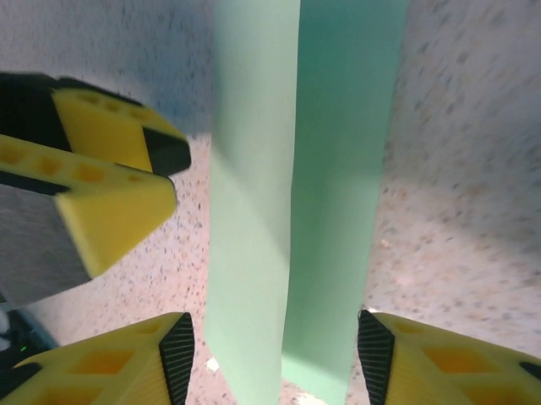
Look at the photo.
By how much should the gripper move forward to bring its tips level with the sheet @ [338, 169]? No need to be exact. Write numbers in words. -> sixty-eight millimetres
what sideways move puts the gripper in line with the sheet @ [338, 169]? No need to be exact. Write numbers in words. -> right: twenty-seven millimetres
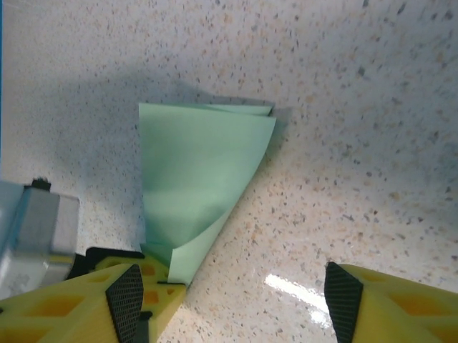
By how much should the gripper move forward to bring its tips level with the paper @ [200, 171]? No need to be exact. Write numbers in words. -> one hundred four millimetres
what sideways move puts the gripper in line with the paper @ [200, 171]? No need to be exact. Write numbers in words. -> left: twenty-two millimetres
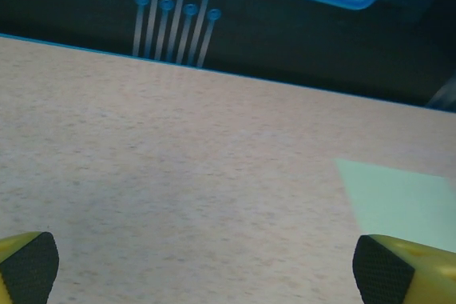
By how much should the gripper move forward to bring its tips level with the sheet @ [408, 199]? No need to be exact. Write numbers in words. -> two hundred seventy-four millimetres
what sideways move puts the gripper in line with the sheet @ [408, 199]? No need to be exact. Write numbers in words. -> right: two hundred seventy-nine millimetres
